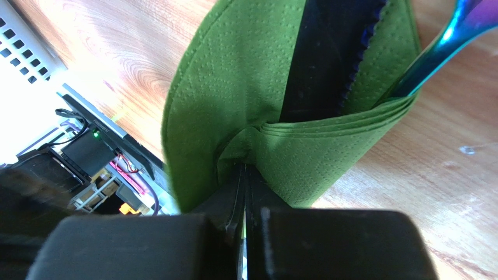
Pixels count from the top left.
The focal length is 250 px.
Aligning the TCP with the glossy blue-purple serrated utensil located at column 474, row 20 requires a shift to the right.
